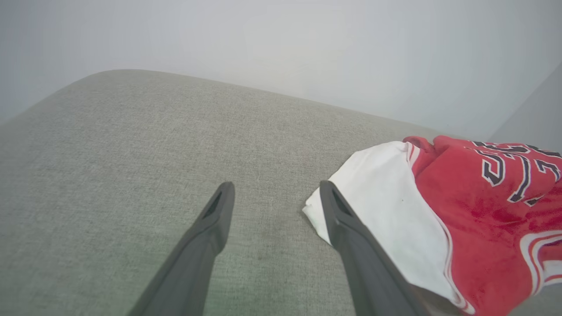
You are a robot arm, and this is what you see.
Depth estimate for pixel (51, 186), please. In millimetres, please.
Roughly 172 millimetres.

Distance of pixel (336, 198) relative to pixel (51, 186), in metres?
0.229 metres or so.

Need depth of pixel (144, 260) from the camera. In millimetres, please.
The depth is 144 millimetres.

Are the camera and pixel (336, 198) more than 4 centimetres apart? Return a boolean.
True

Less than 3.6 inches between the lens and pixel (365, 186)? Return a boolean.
False

